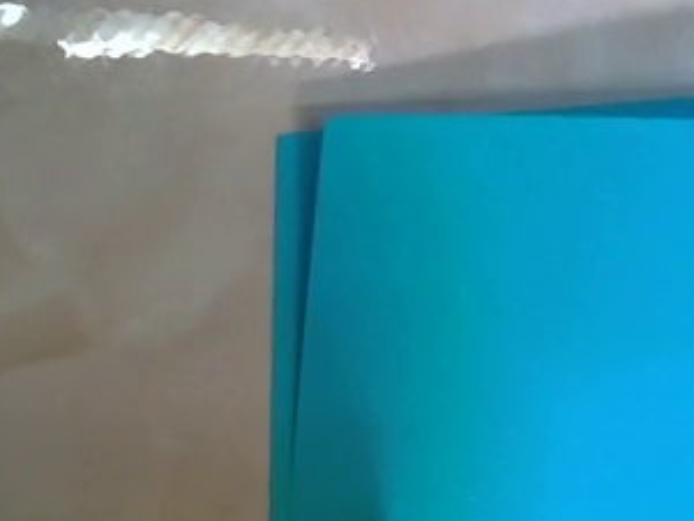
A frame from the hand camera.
### depth of the point at 538,54
8.0cm

### Quick one: depth of the point at 363,190?
7.2cm

### What's the depth of the point at 400,469 in this frame?
8.5cm

### For this image, determine the depth of the point at 252,240.
7.0cm

### Along the viewing direction, how far away is the point at 605,167?
8.4cm

